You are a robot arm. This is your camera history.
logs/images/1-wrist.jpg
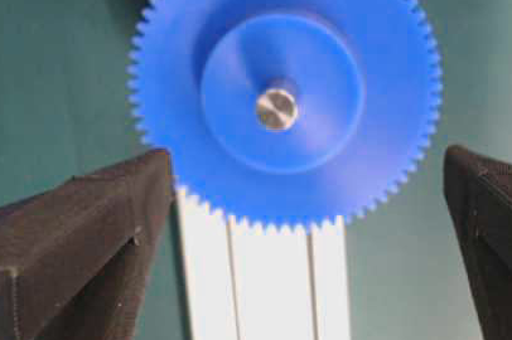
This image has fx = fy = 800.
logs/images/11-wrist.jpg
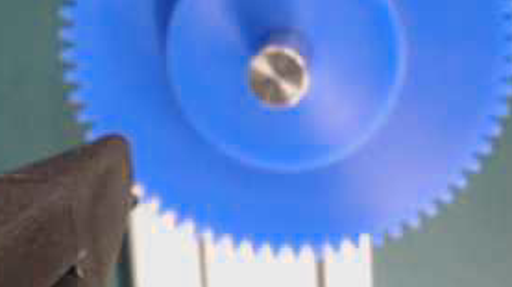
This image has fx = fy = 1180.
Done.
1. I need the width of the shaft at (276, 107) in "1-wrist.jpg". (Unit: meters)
For the shaft at (276, 107) in "1-wrist.jpg", the width is 0.013 metres.
